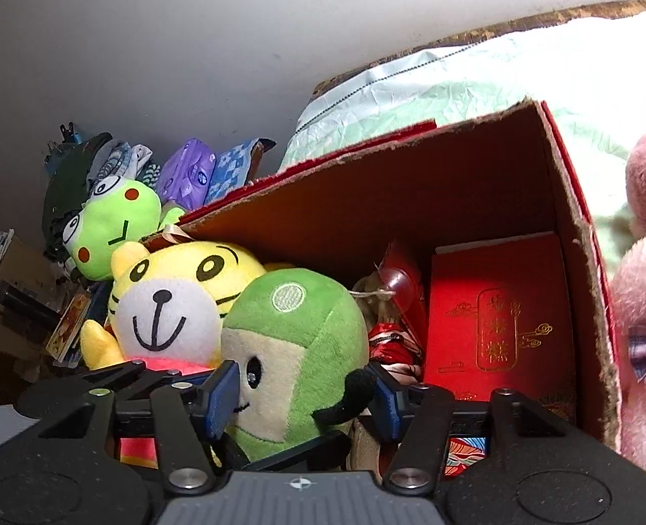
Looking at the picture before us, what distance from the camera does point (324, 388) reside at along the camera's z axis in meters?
0.153

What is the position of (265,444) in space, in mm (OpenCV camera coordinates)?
(-25, 79, 151)

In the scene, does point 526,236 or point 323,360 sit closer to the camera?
point 323,360

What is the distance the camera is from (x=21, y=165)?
3.106 ft

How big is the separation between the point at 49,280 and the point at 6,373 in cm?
57.6

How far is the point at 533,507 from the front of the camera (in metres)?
0.044

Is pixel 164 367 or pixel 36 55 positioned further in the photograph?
pixel 36 55

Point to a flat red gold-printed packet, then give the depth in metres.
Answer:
(500,316), 0.184 metres

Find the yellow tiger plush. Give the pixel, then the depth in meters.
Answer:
[171, 301], 0.215 meters

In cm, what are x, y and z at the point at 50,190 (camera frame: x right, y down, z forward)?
(-54.7, -15.3, 61.2)

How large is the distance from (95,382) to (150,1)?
61.2cm

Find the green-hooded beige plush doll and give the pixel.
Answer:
(297, 352)

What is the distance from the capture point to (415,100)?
40.6cm

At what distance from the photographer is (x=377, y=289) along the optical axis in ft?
0.713

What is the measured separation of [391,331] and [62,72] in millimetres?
868

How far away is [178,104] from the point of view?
0.677 m

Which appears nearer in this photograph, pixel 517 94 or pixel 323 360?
pixel 323 360

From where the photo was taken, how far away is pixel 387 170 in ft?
0.607

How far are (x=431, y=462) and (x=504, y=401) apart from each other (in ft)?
0.107

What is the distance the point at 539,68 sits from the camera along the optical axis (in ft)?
1.040
